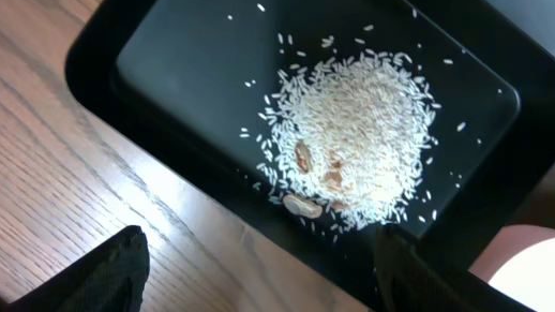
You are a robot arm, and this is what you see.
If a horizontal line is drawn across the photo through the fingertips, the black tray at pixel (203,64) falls above it.
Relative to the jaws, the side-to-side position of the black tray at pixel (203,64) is 3.7 cm left.
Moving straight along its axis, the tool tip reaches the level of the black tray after 15.6 cm.
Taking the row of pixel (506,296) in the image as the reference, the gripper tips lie above it.
